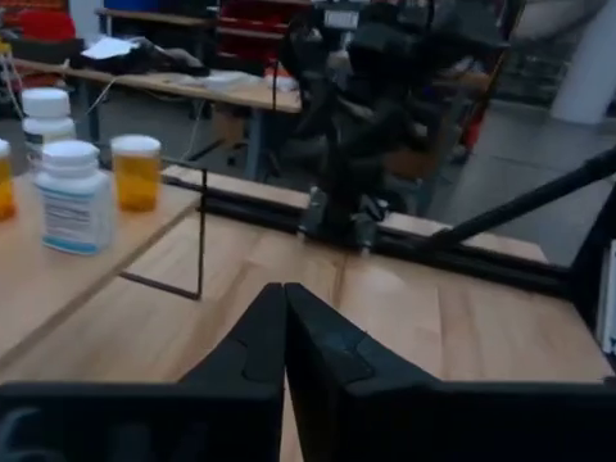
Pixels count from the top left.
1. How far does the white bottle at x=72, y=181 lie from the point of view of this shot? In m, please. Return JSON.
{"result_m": 0.312}
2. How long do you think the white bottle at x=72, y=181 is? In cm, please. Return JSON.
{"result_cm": 9.0}
